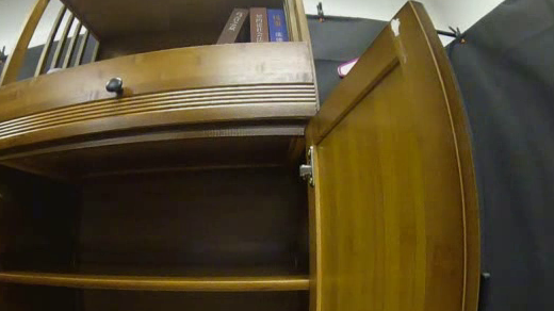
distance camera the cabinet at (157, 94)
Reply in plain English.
The cabinet at (157, 94) lies at roughly 48.5cm from the camera.
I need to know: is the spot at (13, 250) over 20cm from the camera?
yes
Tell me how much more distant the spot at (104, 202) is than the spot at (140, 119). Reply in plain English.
Subtracting the depth of the spot at (140, 119) from that of the spot at (104, 202) gives 27.7cm.
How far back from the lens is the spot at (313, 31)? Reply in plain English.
The spot at (313, 31) is at a depth of 122.0cm.
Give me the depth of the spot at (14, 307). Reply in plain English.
The distance from the camera to the spot at (14, 307) comes out to 43.9cm.
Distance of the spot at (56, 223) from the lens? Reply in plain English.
Along the camera's viewing axis, the spot at (56, 223) is 63.9cm out.
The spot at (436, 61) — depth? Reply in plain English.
The spot at (436, 61) sits 17.5cm from the camera.
